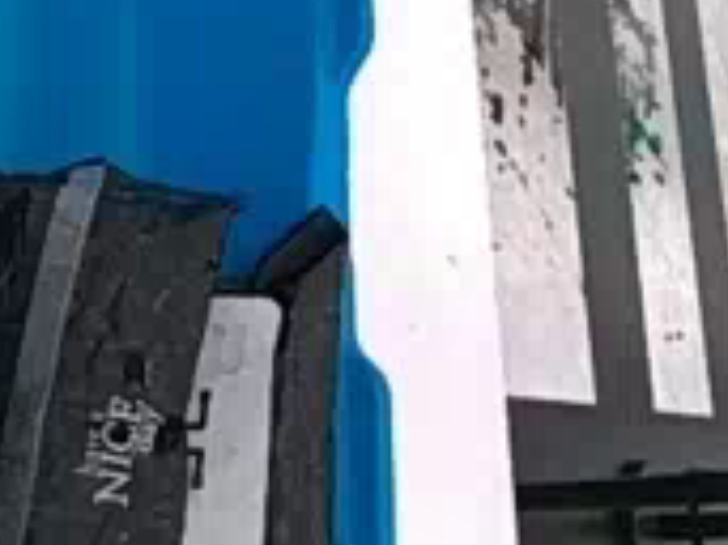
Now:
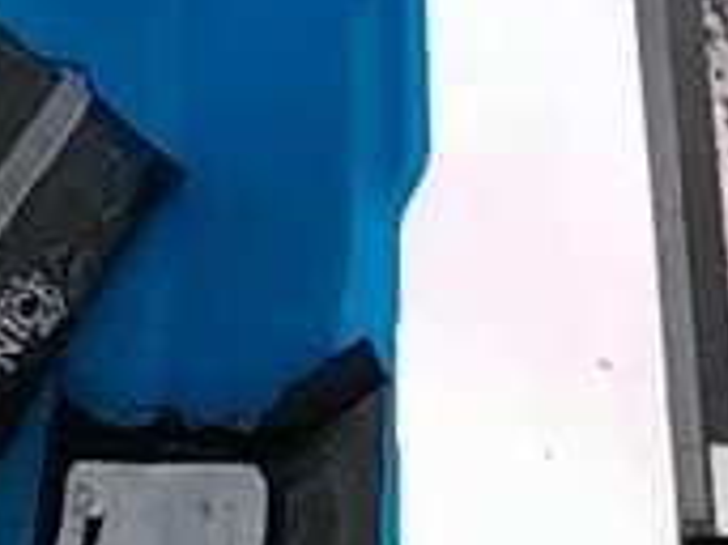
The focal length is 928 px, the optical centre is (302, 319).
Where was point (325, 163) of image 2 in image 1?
[293, 41]
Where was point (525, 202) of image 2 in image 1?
[393, 120]
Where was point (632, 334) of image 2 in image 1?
[471, 238]
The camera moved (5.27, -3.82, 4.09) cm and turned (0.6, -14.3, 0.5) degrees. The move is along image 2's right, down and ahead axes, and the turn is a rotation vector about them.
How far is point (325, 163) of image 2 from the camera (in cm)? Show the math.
In image 1: (293, 41)
Lens distortion: small
Without the rotation = (293, 41) rotated by (-0.6, 14.3, -0.5) degrees = (526, 43)
Disparity in x = 526 - 325 = 201 px
Pixels from centre = 526 - 302 = 224 px
Depth = (focal length * move right - pixels from centre * move ahead) / disparity = (928 * 5.27 - 224 * 4.09) / 201 = (4890.56 - 916.16) / 201 = 3974.4 / 201 = 19.8 cm
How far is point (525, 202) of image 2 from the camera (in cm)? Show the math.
In image 1: (393, 120)
Lens distortion: small
Without the rotation = (393, 120) rotated by (-0.6, 14.3, -0.5) degrees = (636, 117)
Disparity in x = 636 - 525 = 111 px
Pixels from centre = 636 - 302 = 334 px
Depth = (focal length * move right - pixels from centre * move ahead) / disparity = (928 * 5.27 - 334 * 4.09) / 111 = (4890.56 - 1366.06) / 111 = 3524.5 / 111 = 31.8 cm
